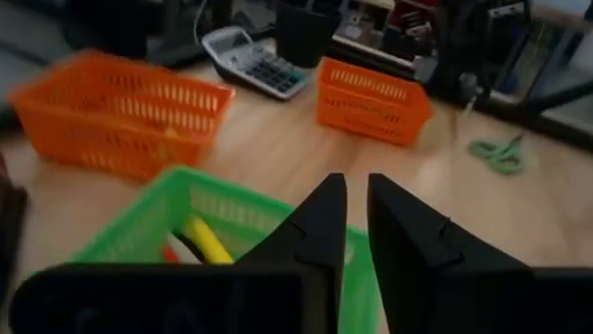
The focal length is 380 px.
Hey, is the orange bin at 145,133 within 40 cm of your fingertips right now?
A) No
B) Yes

B)

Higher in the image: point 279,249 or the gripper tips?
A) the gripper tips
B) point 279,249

A)

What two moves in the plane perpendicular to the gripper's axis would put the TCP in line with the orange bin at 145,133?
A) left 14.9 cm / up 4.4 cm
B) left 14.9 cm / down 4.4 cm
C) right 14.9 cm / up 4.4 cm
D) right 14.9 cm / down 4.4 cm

B)

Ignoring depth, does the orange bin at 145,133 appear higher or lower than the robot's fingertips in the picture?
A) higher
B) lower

A)

